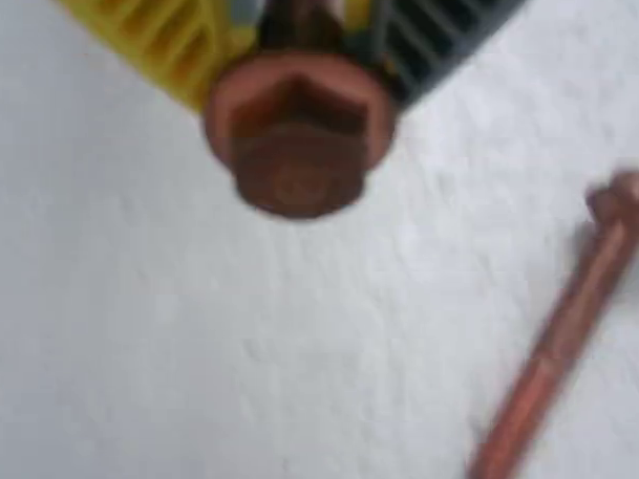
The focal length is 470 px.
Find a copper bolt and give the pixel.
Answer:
(296, 133)

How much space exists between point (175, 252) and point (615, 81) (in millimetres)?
226

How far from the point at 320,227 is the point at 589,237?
5.08 inches

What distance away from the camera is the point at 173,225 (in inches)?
9.78

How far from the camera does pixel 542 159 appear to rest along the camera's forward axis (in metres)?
0.223

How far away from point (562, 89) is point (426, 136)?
0.209ft

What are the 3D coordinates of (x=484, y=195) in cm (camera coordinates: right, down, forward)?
(8.0, -2.1, 23.0)

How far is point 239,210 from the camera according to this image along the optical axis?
0.802ft

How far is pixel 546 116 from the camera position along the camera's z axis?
0.220 metres

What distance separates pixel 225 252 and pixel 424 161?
0.111m

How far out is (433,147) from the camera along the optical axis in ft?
0.750

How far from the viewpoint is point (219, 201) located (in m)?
0.244

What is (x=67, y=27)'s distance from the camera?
0.770 ft

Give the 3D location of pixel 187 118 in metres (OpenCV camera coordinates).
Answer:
(-0.066, -0.061, 0.238)

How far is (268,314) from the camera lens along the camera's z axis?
25.0 centimetres
